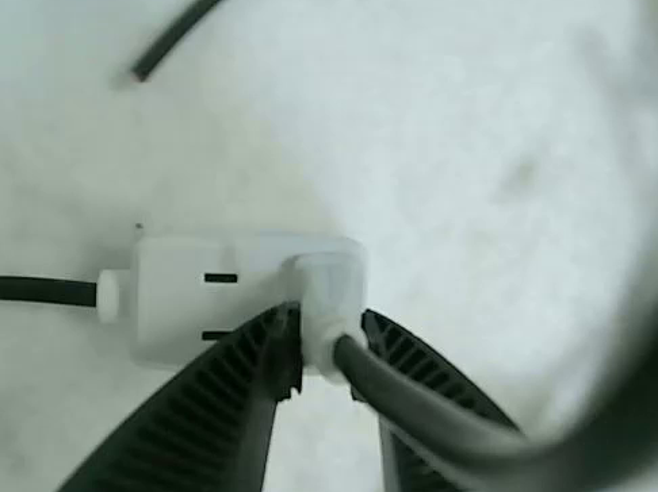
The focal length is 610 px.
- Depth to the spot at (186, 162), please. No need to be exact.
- 15 cm.
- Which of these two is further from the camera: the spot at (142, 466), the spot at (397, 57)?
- The spot at (397, 57).
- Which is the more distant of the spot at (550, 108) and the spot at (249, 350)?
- The spot at (550, 108).
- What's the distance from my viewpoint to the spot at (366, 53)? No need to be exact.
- 15 cm.
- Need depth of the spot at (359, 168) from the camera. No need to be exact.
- 15 cm.
